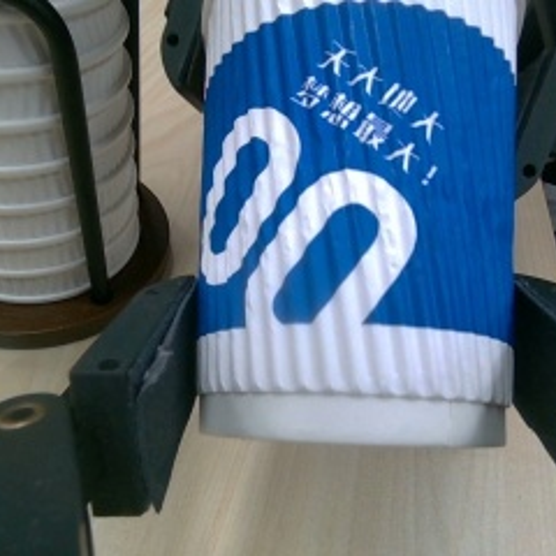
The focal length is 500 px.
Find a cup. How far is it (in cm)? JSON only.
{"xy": [360, 177], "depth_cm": 7.0}
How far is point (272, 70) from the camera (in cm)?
7.4
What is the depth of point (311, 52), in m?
0.073
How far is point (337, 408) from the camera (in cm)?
6.7
